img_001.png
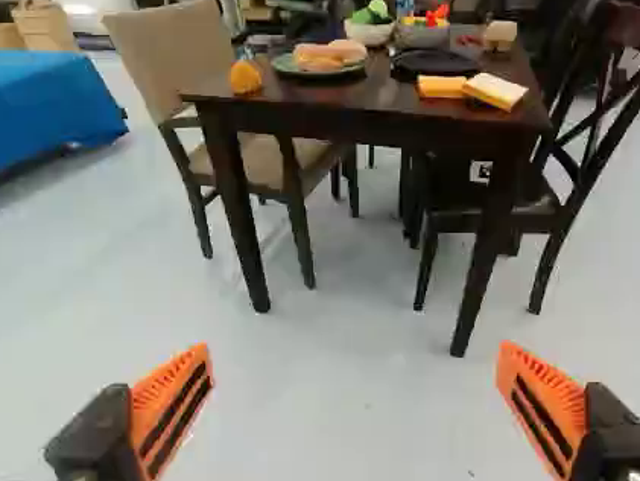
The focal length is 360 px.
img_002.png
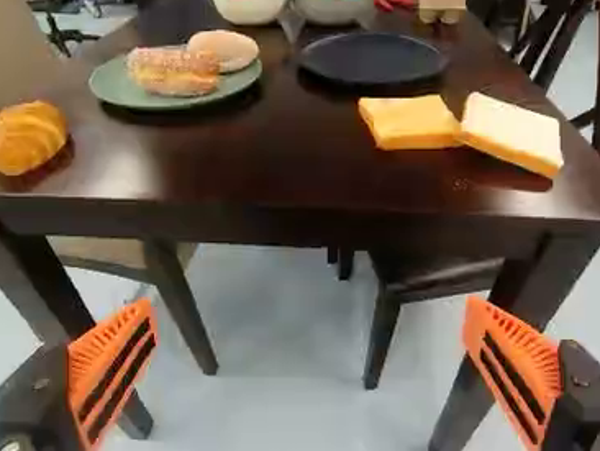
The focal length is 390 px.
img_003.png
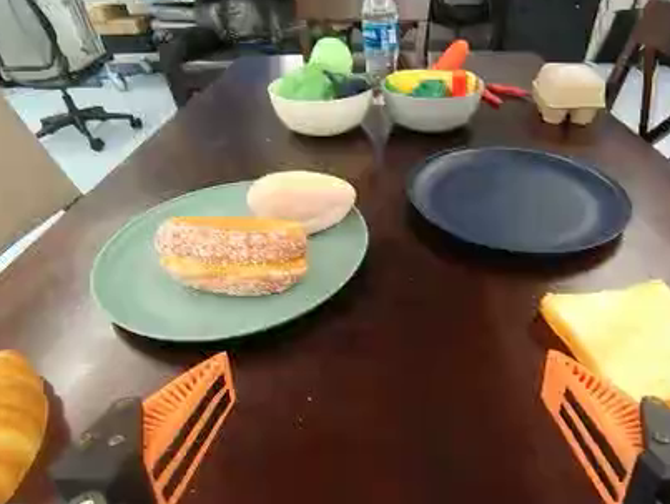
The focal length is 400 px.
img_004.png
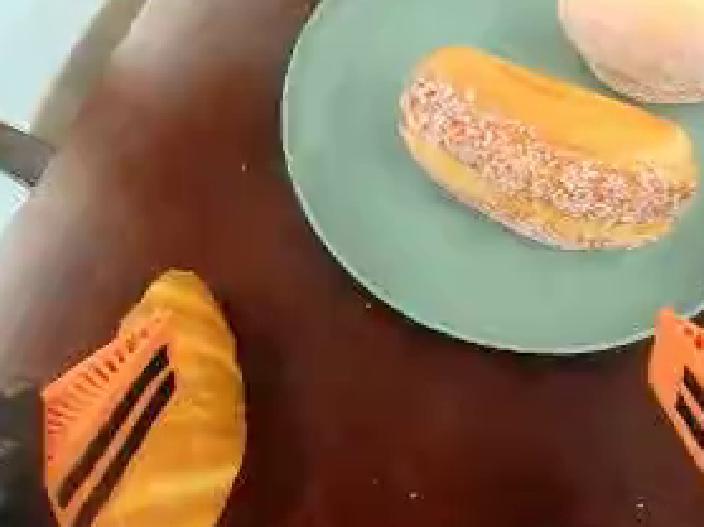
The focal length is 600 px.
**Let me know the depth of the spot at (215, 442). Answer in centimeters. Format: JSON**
{"value_cm": 25}

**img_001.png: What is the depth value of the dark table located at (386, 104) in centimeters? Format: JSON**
{"value_cm": 76}

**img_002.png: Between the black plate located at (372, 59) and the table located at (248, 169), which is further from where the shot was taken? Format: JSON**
{"value": "black plate"}

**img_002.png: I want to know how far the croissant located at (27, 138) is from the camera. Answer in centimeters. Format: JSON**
{"value_cm": 41}

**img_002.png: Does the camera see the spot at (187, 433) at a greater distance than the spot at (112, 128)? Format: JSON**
{"value": true}

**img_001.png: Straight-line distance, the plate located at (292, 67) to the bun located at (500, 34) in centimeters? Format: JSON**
{"value_cm": 66}

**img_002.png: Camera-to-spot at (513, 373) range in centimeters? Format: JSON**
{"value_cm": 14}

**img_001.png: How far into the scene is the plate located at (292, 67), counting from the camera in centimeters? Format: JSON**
{"value_cm": 95}

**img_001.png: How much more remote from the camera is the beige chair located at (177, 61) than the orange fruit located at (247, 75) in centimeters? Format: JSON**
{"value_cm": 38}

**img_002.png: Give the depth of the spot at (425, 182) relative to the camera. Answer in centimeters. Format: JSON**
{"value_cm": 40}

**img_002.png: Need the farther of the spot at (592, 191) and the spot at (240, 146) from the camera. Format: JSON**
{"value": "spot at (240, 146)"}

